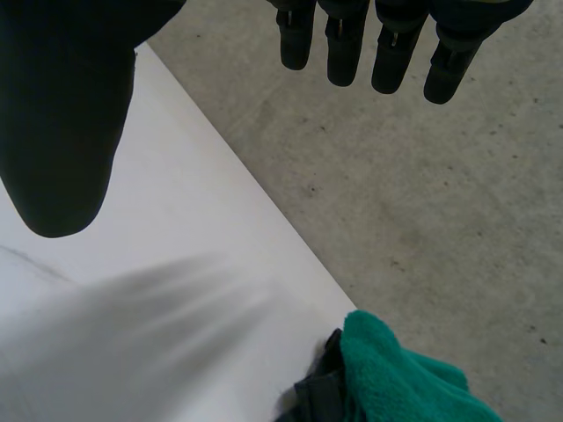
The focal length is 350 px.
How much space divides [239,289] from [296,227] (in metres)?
0.336

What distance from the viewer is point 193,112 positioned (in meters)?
0.688

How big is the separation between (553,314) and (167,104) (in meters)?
0.718

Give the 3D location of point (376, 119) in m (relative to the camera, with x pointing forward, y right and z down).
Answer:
(0.629, 0.179, -0.162)

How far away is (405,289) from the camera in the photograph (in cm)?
61.8

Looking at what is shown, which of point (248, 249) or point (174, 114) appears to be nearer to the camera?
point (248, 249)

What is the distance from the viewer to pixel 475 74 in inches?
22.60

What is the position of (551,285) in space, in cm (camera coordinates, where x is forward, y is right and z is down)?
(54.4, 43.3, 12.3)

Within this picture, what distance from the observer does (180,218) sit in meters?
0.365

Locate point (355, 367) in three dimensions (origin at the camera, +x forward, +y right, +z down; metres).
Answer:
(0.269, 0.060, 0.125)

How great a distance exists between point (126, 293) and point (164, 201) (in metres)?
0.141

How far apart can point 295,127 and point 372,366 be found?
0.503 meters

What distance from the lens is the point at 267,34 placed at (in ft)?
2.284

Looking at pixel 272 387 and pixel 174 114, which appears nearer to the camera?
pixel 272 387

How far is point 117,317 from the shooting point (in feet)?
0.730

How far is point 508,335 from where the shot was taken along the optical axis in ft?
1.854

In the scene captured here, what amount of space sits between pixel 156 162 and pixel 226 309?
199mm

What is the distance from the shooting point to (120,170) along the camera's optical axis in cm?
34.0

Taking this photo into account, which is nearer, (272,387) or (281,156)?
(272,387)

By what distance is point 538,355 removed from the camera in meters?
0.551

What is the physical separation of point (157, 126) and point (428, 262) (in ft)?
1.628

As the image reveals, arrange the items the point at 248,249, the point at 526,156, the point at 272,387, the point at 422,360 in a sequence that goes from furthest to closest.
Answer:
the point at 526,156
the point at 248,249
the point at 422,360
the point at 272,387

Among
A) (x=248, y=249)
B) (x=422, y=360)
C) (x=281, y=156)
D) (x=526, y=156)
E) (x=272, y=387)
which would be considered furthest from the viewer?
(x=281, y=156)
